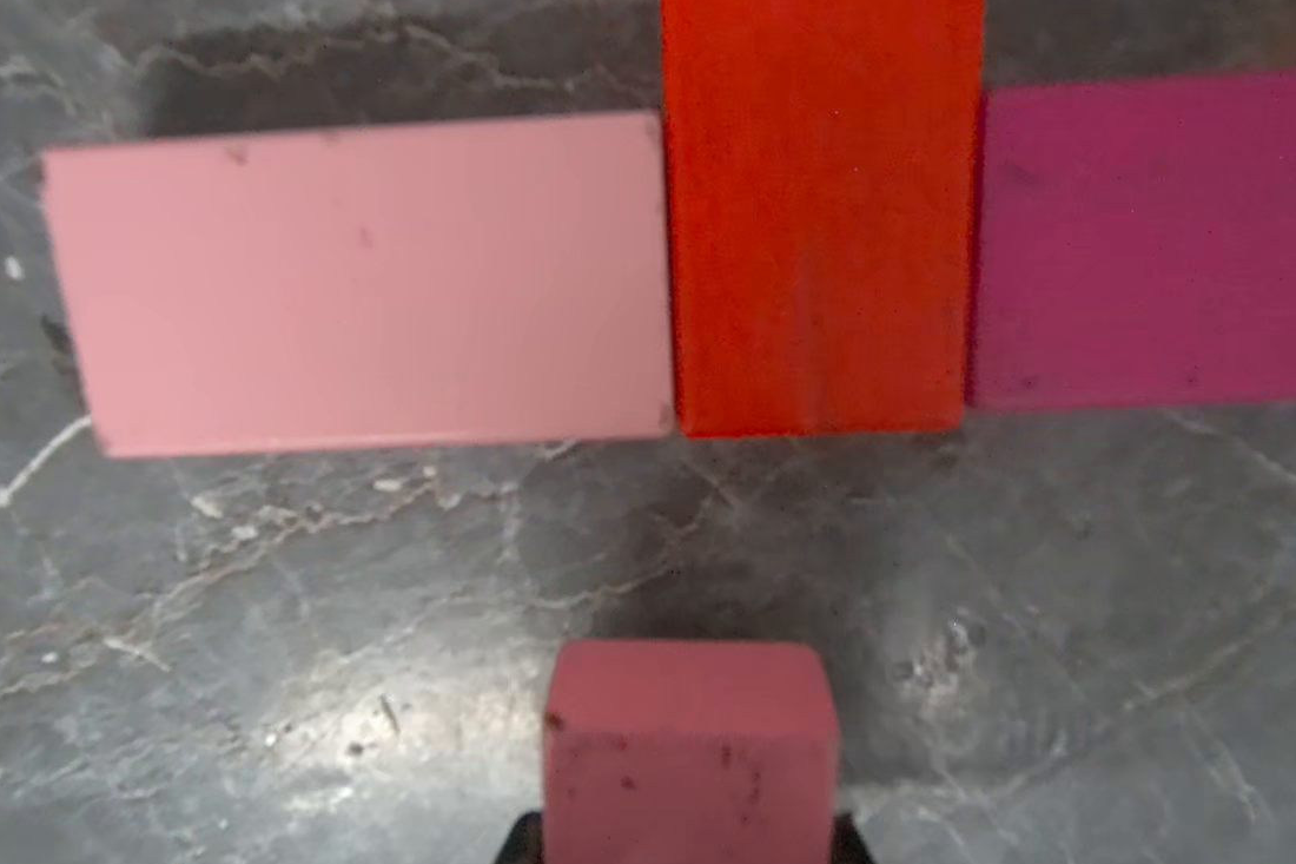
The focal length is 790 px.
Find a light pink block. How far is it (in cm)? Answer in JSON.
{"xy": [391, 285], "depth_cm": 7.6}
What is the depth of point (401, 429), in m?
0.080
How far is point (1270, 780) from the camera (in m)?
0.104
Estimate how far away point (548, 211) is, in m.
0.074
